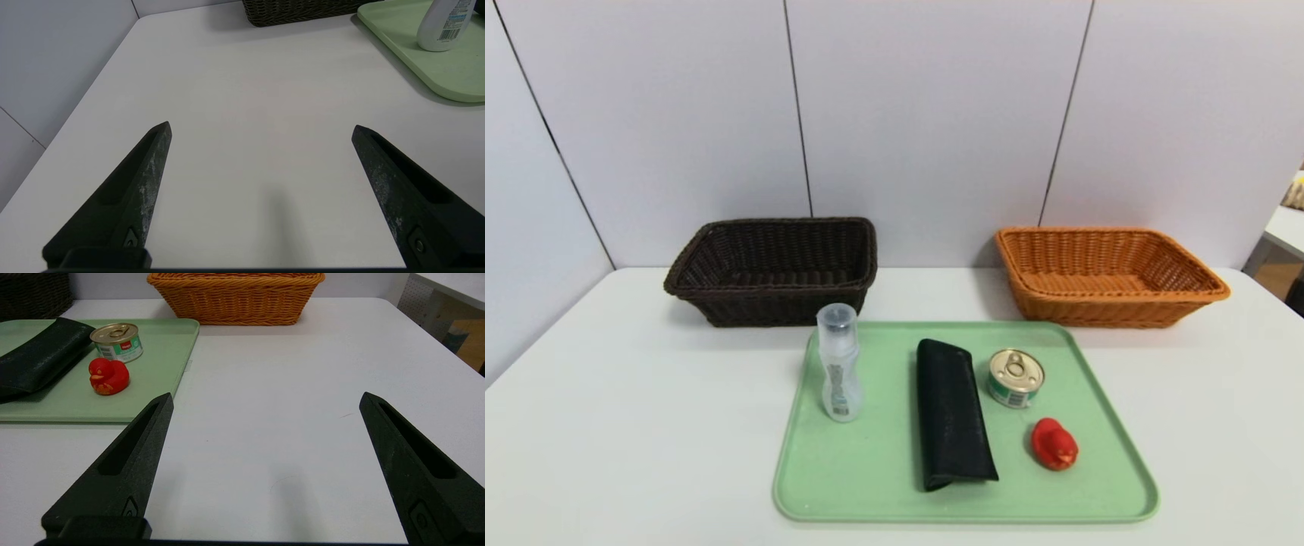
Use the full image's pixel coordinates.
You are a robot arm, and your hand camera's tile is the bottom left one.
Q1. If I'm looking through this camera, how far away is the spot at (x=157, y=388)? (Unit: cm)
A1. 31.0 cm

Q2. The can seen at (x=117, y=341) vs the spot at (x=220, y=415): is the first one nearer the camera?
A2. no

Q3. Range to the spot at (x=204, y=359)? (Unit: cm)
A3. 36.7 cm

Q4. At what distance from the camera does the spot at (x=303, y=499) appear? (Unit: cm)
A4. 19.8 cm

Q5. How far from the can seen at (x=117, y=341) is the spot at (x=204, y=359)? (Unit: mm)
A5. 120 mm

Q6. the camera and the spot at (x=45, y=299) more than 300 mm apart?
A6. yes

